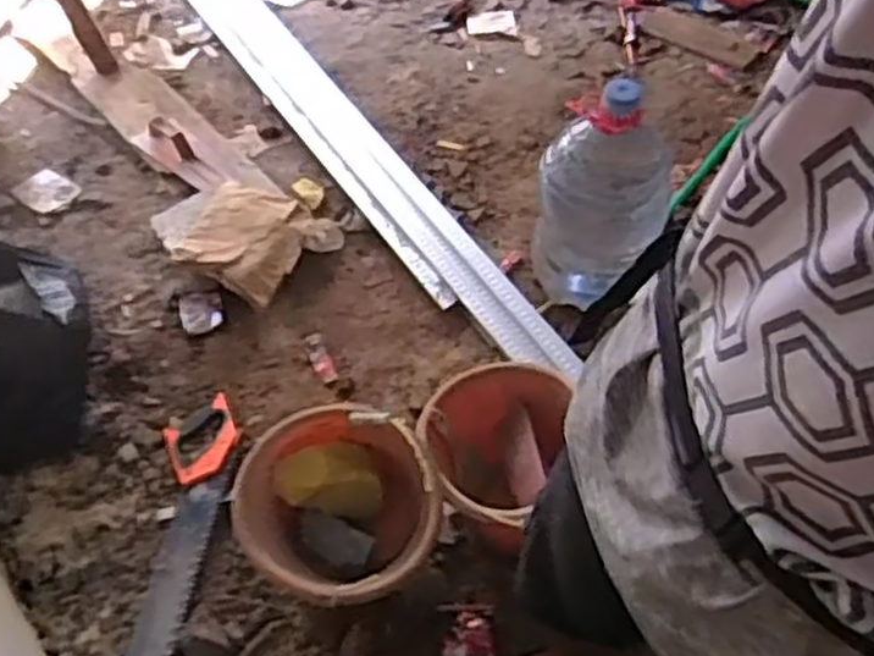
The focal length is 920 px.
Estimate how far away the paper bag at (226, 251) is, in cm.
187.9
